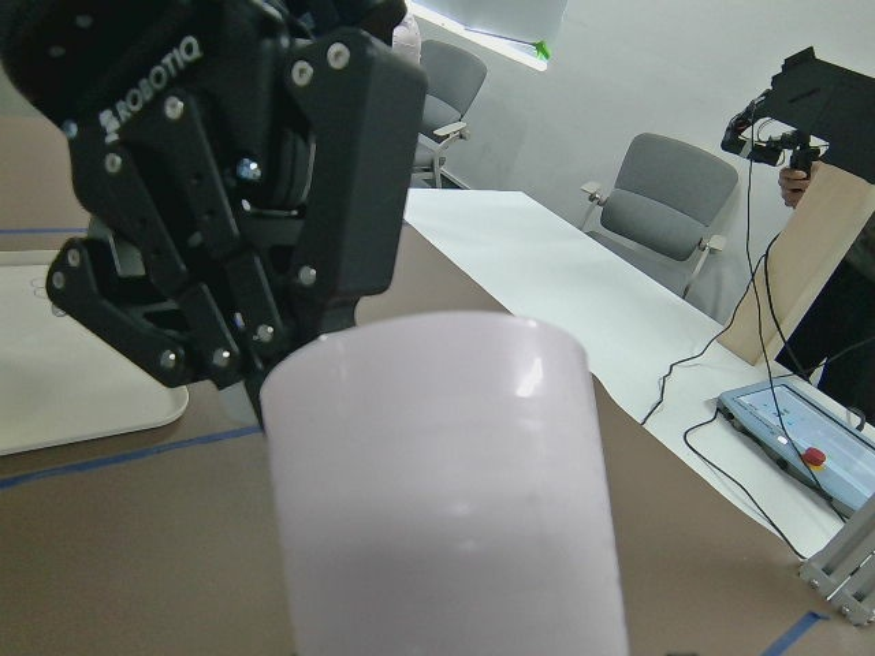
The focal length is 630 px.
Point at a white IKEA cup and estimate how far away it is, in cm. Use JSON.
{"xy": [439, 465], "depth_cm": 11.8}
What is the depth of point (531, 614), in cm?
11.9
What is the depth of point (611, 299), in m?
1.358
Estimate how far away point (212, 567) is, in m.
0.466
